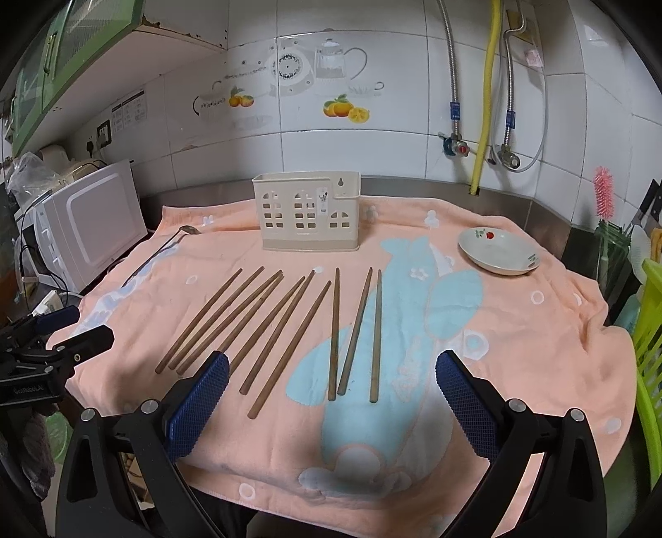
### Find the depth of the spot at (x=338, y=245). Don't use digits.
forty-eight centimetres

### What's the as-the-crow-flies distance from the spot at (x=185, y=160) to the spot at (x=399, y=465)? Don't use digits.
seventy-six centimetres

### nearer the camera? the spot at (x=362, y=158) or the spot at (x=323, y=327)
the spot at (x=323, y=327)

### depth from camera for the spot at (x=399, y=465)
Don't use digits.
seventeen centimetres

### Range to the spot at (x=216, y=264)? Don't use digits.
forty-five centimetres

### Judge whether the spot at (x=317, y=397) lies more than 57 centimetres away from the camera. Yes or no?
no

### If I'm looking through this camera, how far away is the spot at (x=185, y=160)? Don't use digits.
fifty-five centimetres

